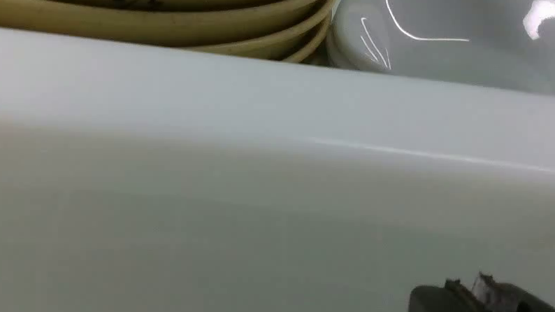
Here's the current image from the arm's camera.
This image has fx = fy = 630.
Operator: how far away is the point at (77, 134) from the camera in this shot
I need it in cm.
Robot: 13.3 centimetres.
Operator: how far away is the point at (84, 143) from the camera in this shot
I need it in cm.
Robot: 13.5 centimetres.
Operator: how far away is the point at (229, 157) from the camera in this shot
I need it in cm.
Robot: 13.8 centimetres.
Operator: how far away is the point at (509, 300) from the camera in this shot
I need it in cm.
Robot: 10.8 centimetres.
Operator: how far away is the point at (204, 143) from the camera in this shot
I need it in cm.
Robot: 13.6 centimetres.
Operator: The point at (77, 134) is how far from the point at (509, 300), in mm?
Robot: 90 millimetres.
